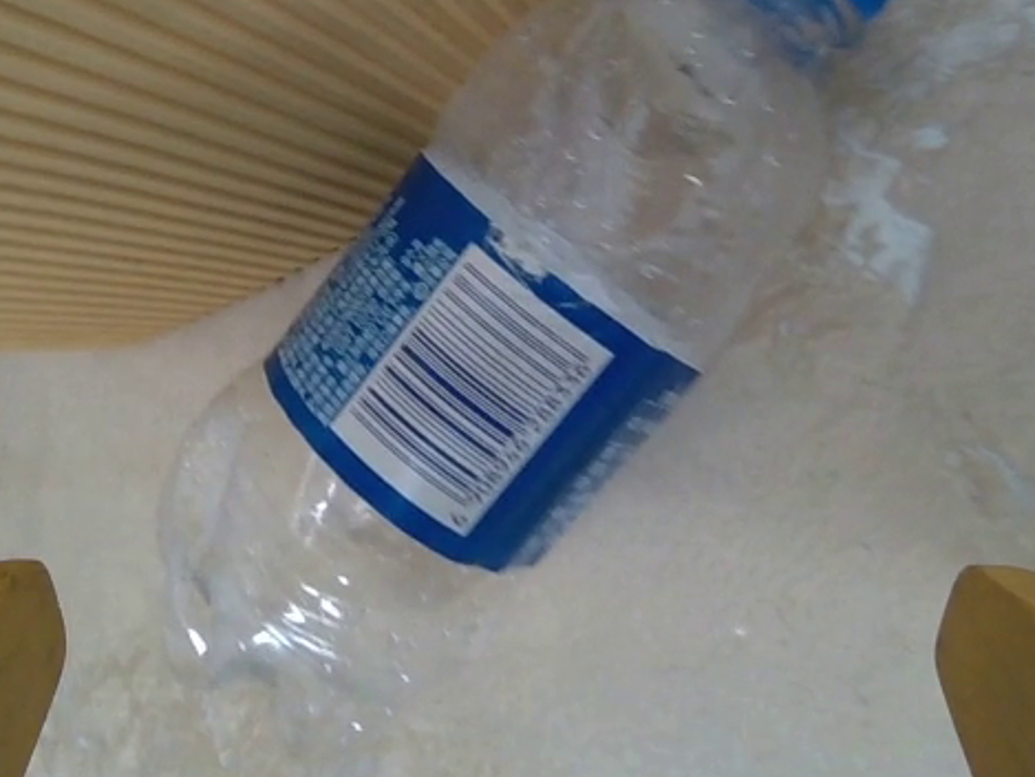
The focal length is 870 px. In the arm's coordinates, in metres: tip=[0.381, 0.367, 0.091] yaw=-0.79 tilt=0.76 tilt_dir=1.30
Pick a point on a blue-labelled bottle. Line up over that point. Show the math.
Blue-labelled bottle: pixel (521, 367)
Spot straight below the gripper: (670, 541)
Offset right in the picture ≈ -0.006 m
Offset up in the picture ≈ 0.027 m
Picture right, in the arm's axes = (cos(yaw), sin(yaw)) = (cos(-0.79), sin(-0.79)) = (0.704, -0.710)
Picture up, in the arm's axes = (-sin(yaw), cos(yaw)) = (0.710, 0.704)
Move = offset right × picture right + offset up × picture up = -0.006 × (0.704, -0.710) + 0.027 × (0.710, 0.704) = (0.015, 0.023) m
New position = tip + move = (0.381, 0.367) + (0.015, 0.023) = (0.396, 0.390) m
Length of the move = √(0.015² + 0.023²) = 0.027 m
Lined up before the move (within 0.02 m)? 0.027 ≥ 0.02, so no
